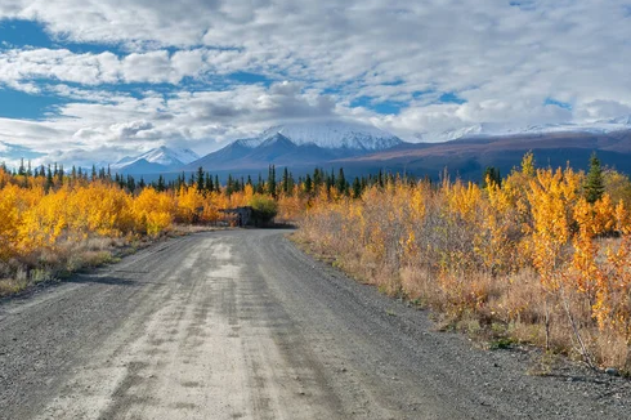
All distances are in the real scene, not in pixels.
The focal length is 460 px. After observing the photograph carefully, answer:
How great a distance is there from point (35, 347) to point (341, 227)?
17517 millimetres

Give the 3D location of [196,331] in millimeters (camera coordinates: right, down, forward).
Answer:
(-2095, 2138, 8154)

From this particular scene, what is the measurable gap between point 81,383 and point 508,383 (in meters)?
5.33

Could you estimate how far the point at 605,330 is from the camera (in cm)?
742

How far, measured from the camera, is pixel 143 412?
4793mm

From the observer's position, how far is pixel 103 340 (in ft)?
24.5

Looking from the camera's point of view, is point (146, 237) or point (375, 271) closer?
point (375, 271)

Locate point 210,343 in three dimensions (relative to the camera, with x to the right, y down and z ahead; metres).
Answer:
(-1.69, 2.14, 7.47)

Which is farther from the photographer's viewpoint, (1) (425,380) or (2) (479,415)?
(1) (425,380)

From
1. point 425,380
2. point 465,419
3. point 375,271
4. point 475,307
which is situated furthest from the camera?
point 375,271

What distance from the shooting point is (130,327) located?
8.32 meters

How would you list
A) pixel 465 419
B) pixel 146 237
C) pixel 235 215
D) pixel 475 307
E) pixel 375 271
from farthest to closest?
pixel 235 215, pixel 146 237, pixel 375 271, pixel 475 307, pixel 465 419

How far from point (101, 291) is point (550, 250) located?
10.5 metres

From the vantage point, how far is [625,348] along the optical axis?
6603 millimetres

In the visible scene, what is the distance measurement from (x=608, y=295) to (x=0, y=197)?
1816cm

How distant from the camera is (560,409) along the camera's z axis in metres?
5.29

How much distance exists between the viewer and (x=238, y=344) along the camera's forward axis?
7.44m

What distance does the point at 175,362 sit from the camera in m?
6.46

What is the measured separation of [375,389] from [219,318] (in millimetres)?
4386

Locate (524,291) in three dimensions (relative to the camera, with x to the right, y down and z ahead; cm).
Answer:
(434, 169, 970)

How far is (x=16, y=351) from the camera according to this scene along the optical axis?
684cm

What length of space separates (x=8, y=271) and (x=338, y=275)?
10.1m

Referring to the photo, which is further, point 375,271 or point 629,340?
point 375,271
